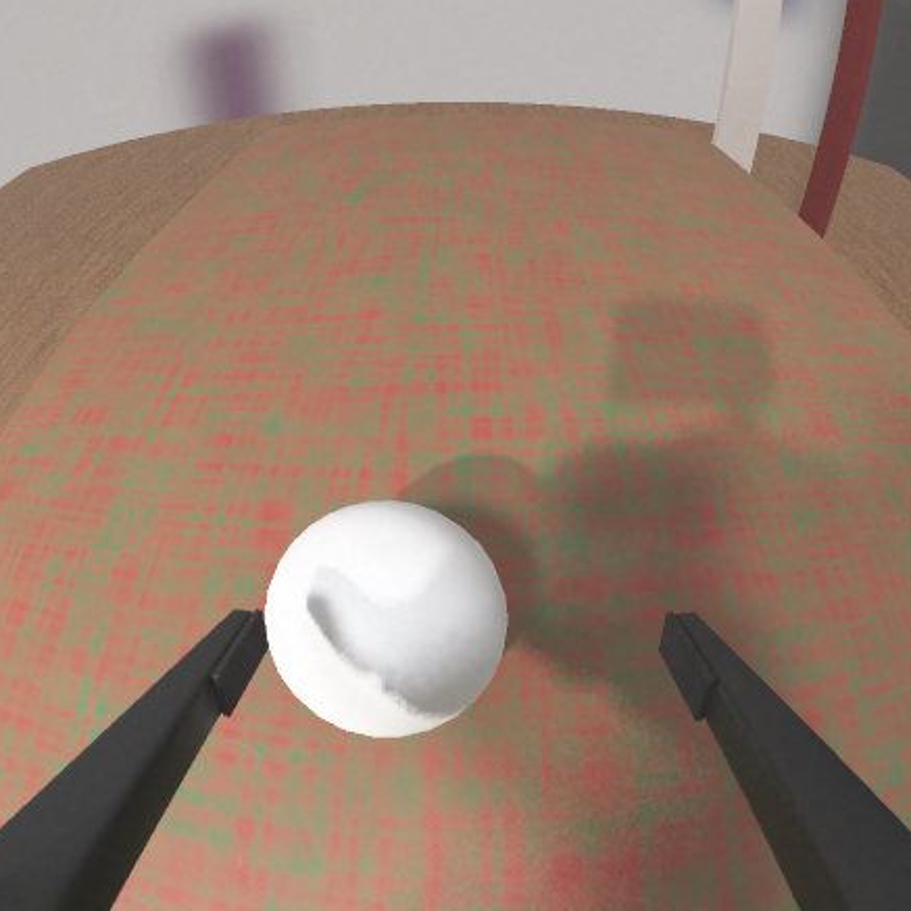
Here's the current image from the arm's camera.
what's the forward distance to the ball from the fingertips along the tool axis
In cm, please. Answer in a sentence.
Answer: The approach depth from the fingertips to the ball is about 1.7 cm.
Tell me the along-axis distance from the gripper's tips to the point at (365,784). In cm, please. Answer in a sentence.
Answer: Along where the gripper points, the separation between its tips and the point at (365,784) is 2.7 cm.
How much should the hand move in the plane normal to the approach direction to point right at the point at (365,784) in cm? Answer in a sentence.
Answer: The planar move that aligns the end effector with the point at (365,784) is 2.8 cm to the left and 7.8 cm down.
